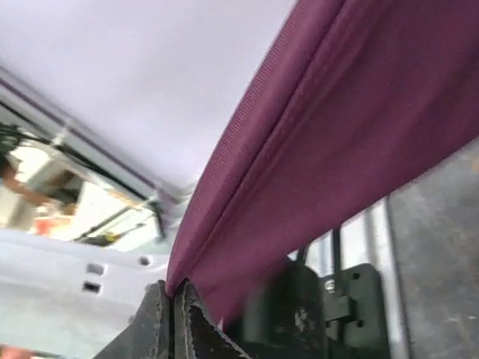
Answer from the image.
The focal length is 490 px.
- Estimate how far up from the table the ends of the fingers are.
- About 23.1 cm
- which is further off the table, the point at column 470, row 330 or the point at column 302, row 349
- The point at column 302, row 349
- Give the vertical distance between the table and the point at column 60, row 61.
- About 22.4 cm
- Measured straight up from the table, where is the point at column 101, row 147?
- About 13.1 cm
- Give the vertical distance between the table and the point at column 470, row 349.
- About 0.0 cm
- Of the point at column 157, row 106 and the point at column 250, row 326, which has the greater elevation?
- The point at column 250, row 326
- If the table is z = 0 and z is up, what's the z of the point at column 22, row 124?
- About 21.6 cm
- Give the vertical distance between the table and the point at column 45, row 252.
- About 23.4 cm
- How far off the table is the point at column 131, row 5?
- About 21.1 cm
